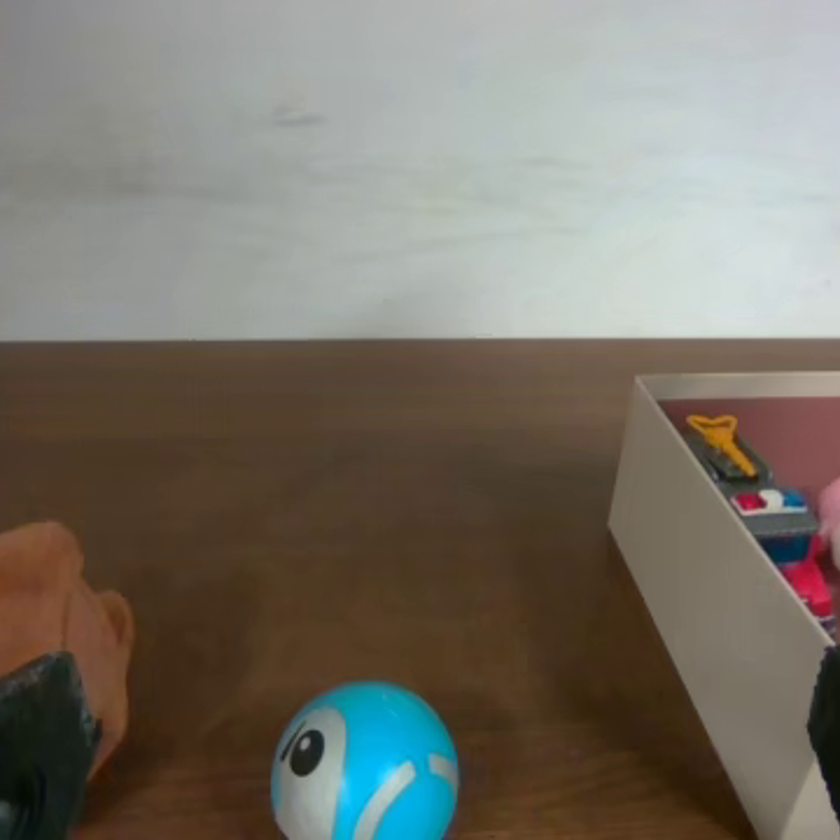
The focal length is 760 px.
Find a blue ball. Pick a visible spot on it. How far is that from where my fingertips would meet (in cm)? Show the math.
Where the fingertips would meet: at (452, 689), depth ≈ 9.5 cm
Blue ball: at (367, 754), depth ≈ 21.9 cm
Forward = object depth - fingertip depth = 21.9 - 9.5 = 12.4 cm
Right of the fingertips ≈ -2.6 cm
Down from the fingertips ≈ 6.3 cm
Total distance = √(forward² + right² + down²) = √(12.4² + (-2.6)² + 6.3²) = 14.1 cm
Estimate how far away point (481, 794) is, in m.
0.272
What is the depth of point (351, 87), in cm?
52.6
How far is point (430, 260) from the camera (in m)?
0.593
